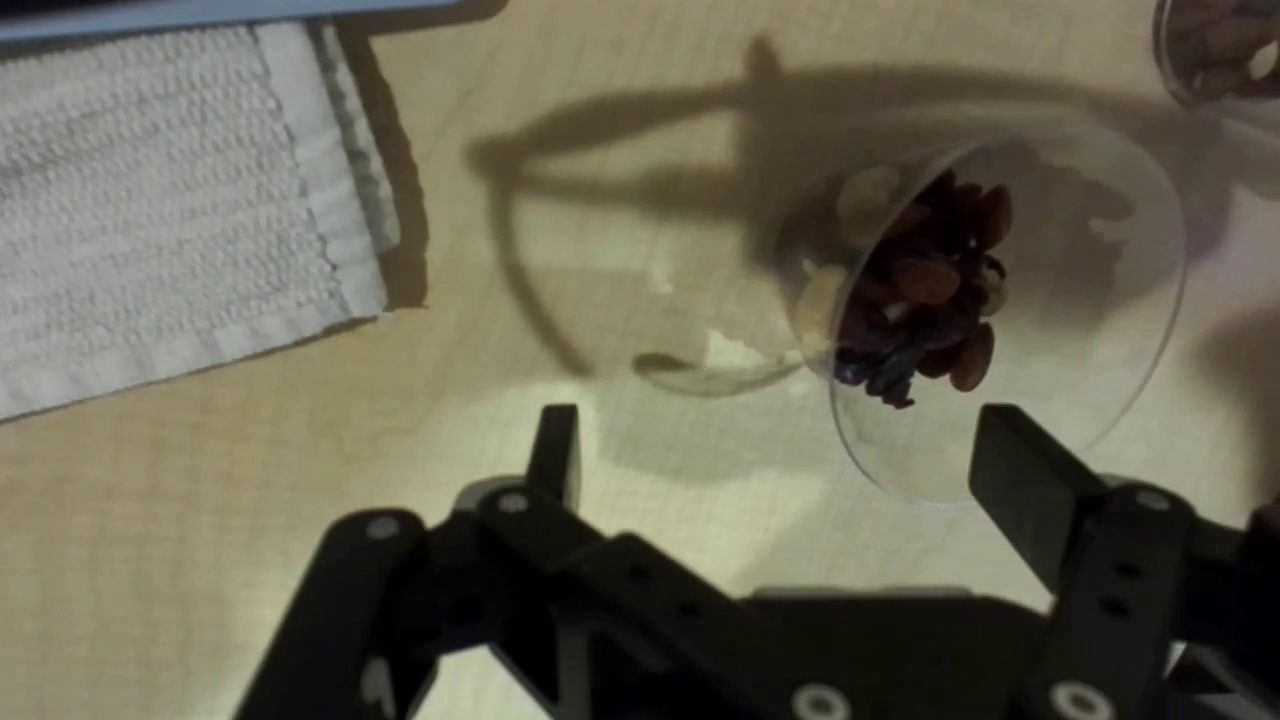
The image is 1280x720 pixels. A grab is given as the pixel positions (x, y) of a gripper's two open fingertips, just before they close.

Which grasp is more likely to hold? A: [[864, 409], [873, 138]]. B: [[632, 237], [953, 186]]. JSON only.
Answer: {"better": "A", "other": "slips"}

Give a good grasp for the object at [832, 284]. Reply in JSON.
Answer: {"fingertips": [[729, 280], [996, 263]]}

